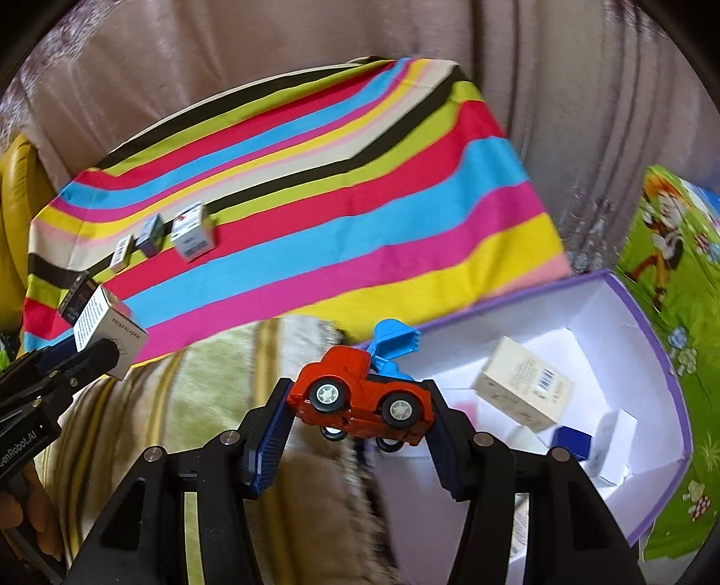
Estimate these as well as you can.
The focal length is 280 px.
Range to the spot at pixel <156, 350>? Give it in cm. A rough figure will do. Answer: ~22 cm
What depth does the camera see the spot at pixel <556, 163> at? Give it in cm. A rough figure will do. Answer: ~58 cm
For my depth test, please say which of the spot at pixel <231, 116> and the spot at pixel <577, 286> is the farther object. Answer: the spot at pixel <231, 116>
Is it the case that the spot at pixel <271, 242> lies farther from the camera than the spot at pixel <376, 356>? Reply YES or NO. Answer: YES
